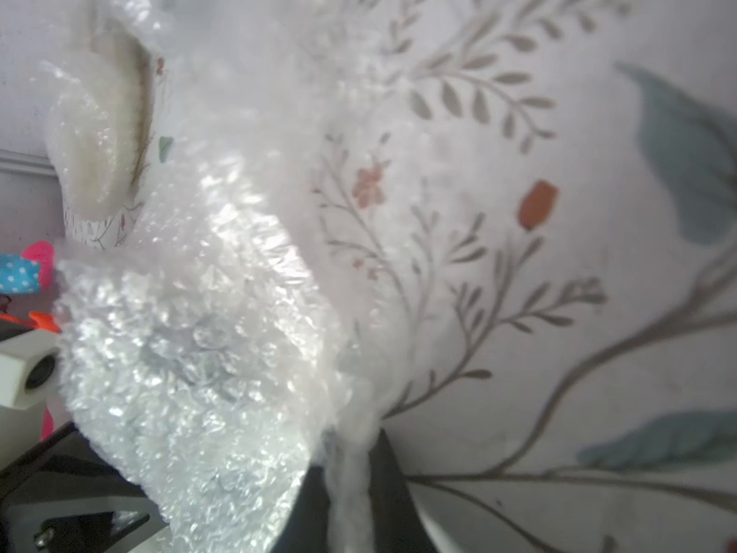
What's the range from the camera to the cream plate near 101,138 in cm? 20.9 centimetres
I'm trying to tell which is farther from the camera, the surface at 315,127 or the surface at 524,266. the surface at 315,127
Measure the straight-line distance from the cream plate near 101,138 to the surface at 534,427. (Unit: cm) 29.3 centimetres
